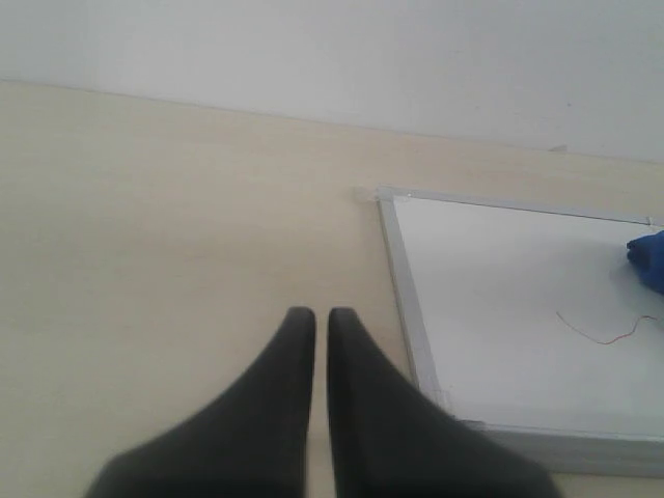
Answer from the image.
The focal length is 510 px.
**Question:** Give a pixel on the whiteboard, and its distance along the optical axis in meters.
**Answer:** column 498, row 291, 0.415 meters

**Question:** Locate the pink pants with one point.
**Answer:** I'd need a view that shows the pink pants, and this one doesn't.

**Question:** blue cloth visible?
**Answer:** Yes

